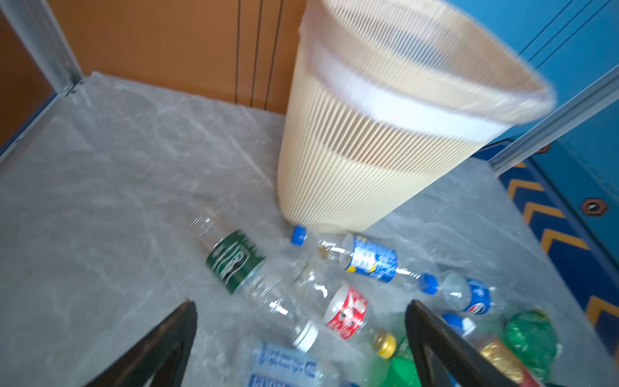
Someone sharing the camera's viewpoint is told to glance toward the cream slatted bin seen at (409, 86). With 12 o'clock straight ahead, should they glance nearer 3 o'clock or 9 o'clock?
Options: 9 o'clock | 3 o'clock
3 o'clock
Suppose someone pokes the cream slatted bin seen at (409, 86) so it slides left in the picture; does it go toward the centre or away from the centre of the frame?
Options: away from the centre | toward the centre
toward the centre
